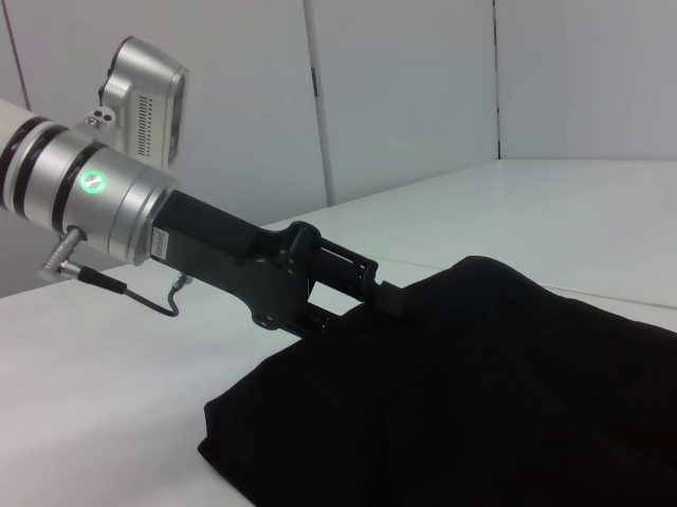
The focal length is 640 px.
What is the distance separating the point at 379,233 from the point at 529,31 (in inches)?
21.22

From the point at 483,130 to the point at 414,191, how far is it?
9.52 inches

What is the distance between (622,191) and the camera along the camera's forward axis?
836 mm

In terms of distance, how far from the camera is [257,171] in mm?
944

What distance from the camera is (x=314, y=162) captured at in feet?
3.249

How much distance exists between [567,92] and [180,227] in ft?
2.968

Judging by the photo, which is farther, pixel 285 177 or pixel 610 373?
pixel 285 177

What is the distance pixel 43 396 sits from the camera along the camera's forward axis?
445 millimetres

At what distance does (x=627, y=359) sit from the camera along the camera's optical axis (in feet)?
1.238

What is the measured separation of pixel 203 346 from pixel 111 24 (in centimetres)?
51.3

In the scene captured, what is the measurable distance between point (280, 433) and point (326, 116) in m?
0.706

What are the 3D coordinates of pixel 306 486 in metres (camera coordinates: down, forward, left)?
(0.110, 0.306, 0.018)

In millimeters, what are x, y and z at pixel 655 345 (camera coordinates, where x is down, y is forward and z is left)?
(54, 387, -185)

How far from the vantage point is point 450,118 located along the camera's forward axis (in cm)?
111.8

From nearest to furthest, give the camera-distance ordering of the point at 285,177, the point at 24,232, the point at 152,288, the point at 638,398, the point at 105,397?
1. the point at 638,398
2. the point at 105,397
3. the point at 152,288
4. the point at 24,232
5. the point at 285,177

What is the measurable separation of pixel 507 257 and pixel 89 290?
1.447 feet

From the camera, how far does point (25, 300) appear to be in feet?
2.262

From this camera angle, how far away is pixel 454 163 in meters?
1.143

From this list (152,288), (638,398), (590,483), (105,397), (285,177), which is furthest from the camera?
(285,177)

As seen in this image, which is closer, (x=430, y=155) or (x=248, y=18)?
(x=248, y=18)

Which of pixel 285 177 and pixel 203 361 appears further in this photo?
pixel 285 177

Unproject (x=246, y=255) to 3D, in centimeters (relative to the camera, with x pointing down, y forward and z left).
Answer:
(0.0, 33.3, 5.1)

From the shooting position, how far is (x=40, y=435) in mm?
390
